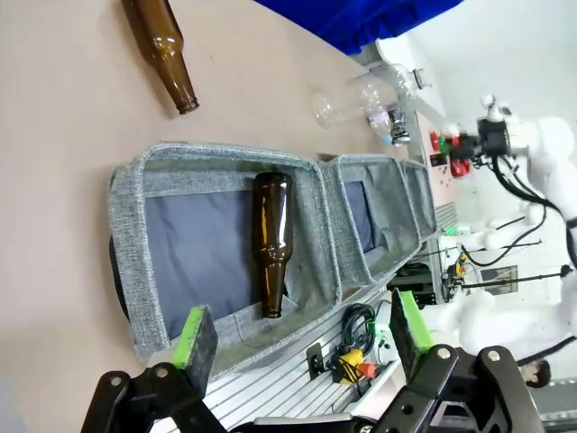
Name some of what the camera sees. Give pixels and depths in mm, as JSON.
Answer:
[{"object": "Bottle basket", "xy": [135, 271], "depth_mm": 258}]

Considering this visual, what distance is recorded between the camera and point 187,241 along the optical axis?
0.362 meters

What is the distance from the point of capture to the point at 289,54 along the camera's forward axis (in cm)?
59.4

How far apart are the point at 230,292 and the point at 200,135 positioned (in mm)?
204

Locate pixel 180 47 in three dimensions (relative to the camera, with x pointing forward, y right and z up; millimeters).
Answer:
(334, -128, 205)

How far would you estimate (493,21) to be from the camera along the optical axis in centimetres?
226.8

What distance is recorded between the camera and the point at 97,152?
290mm

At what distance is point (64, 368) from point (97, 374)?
36 mm

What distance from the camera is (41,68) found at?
0.236 meters

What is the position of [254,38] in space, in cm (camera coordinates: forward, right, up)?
(51.0, -6.1, 32.1)

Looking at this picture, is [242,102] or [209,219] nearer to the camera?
[209,219]

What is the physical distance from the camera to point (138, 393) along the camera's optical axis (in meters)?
0.086

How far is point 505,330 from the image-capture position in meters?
0.708

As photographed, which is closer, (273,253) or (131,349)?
(131,349)

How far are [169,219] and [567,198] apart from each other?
77.4 cm

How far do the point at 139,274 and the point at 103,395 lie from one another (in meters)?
0.192

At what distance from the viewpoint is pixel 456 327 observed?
0.853m

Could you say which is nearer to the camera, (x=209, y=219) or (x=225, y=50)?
(x=209, y=219)
